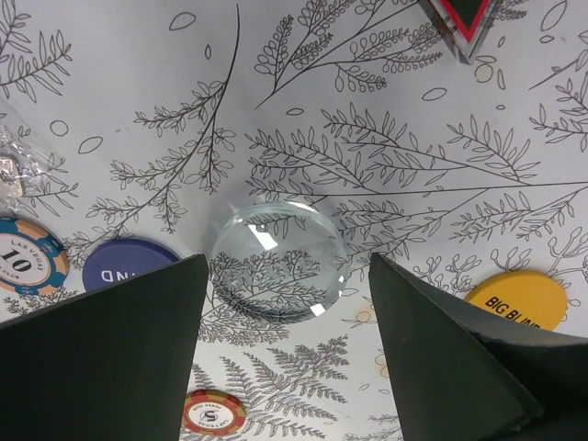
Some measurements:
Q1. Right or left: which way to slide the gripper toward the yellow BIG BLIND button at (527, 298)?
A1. Right

